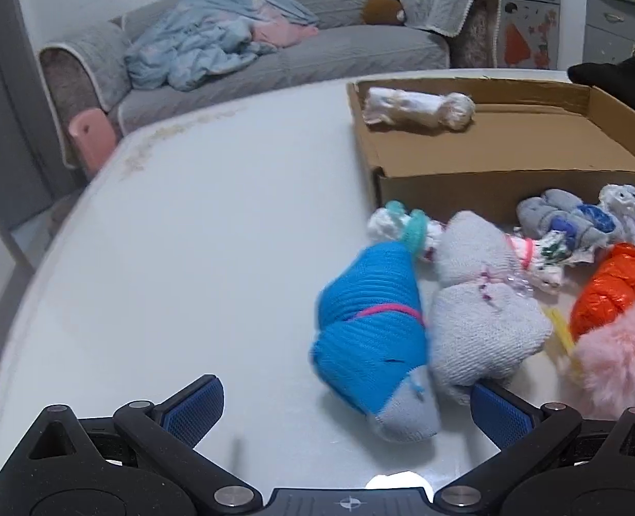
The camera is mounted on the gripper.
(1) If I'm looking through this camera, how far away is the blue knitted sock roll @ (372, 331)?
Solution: Looks like 14.1 centimetres.
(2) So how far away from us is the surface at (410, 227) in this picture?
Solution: 22.4 centimetres, roughly.
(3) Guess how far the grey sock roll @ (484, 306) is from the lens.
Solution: About 14.3 centimetres from the camera.
